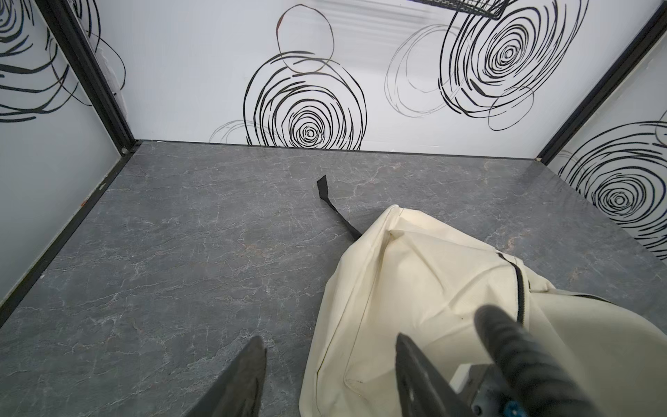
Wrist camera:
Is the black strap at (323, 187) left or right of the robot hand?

Left

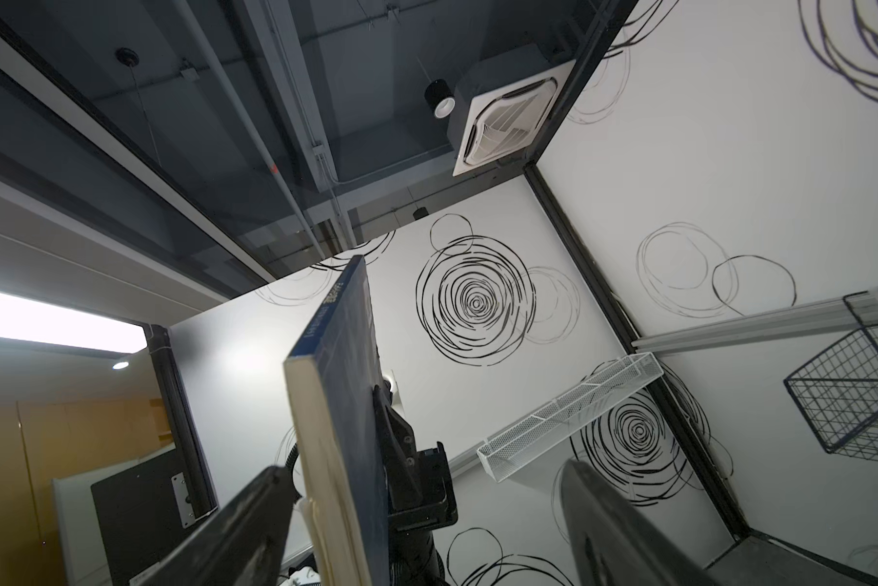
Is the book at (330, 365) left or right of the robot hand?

Left

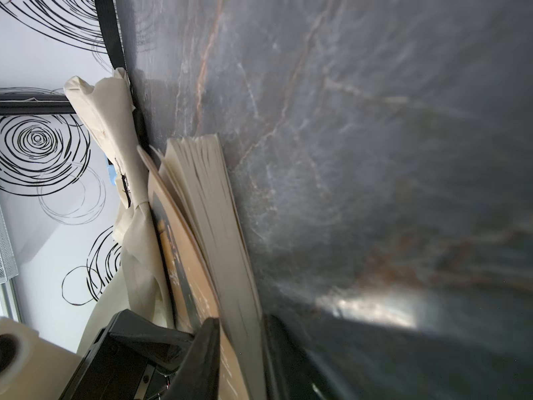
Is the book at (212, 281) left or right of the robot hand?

Left

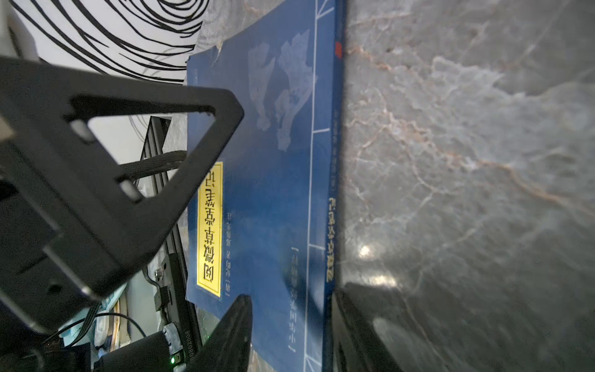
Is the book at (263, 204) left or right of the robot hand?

Left

